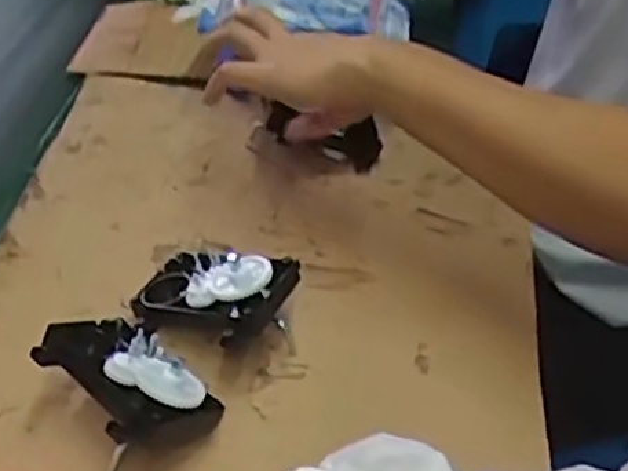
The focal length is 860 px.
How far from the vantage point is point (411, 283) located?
0.63 meters

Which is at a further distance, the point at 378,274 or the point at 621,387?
the point at 621,387

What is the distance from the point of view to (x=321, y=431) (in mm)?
523

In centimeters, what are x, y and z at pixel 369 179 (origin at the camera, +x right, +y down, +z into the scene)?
(4.6, -4.6, 72.5)

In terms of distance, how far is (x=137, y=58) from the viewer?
0.87 m

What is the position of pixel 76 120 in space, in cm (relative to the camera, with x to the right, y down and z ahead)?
(-21.3, -10.3, 77.0)

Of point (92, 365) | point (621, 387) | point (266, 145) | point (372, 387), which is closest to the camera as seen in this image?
point (92, 365)

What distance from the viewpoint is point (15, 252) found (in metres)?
0.63

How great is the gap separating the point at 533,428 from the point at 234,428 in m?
0.18

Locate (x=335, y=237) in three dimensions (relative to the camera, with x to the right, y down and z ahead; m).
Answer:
(0.016, 0.002, 0.664)

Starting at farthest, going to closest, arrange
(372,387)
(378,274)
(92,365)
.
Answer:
(378,274)
(372,387)
(92,365)

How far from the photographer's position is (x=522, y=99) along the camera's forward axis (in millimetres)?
535

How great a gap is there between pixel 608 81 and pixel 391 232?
0.25 metres

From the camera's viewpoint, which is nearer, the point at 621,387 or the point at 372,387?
the point at 372,387

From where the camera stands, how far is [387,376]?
55.6 centimetres

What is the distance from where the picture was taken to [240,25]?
0.67m

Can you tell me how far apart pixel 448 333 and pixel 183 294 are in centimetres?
17.8

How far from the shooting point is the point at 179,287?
583 mm

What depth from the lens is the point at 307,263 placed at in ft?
2.07

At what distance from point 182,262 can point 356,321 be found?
0.424 ft

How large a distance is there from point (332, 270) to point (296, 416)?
13.6cm

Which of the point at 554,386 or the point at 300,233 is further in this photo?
the point at 554,386

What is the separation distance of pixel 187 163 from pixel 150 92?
114mm
